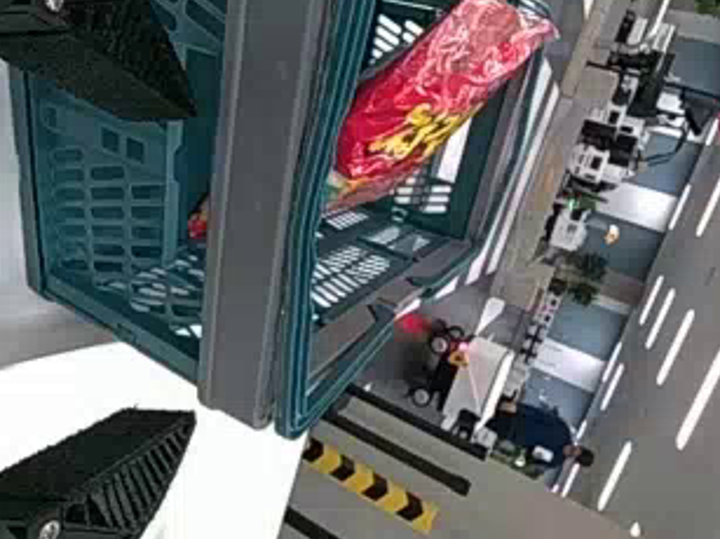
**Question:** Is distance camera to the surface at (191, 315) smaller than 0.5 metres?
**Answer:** yes

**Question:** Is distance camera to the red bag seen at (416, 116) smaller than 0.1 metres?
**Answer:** no

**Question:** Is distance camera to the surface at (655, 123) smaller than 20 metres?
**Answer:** yes

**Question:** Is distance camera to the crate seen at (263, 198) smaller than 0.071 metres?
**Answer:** no

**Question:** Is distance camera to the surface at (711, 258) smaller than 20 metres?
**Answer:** yes

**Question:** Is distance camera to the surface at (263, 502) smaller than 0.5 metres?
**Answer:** no

